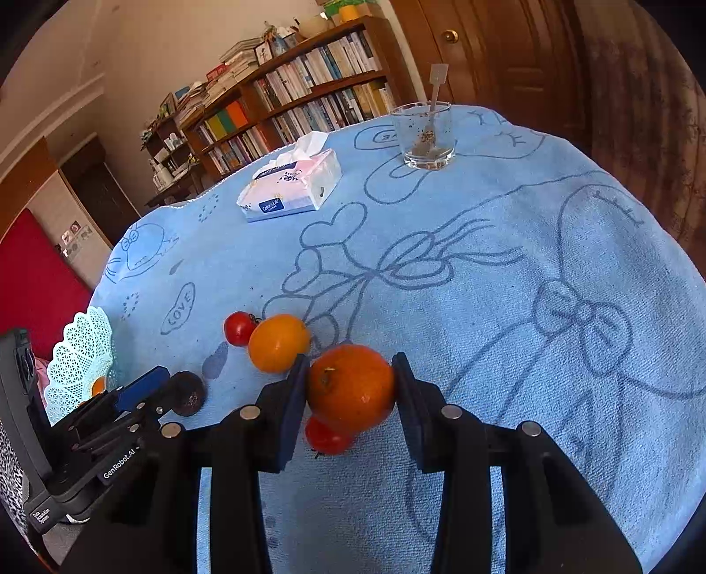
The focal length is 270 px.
Prompt: How far does the surface at [551, 374] sit from the surface at [314, 431]? (Unit: inches) Just the number.
Response: 5.2

Prompt: Depth to the surface at [359, 90], please. (Unit: inches) Just the number.
Response: 38.5

Prompt: Any idea how far the surface at [359, 90] is from the surface at [339, 402]? (Unit: inches) Just the number.
Response: 50.8

Prompt: What is the depth value of the surface at [339, 402]? (Unit: inches) Just the number.
Response: 3.7

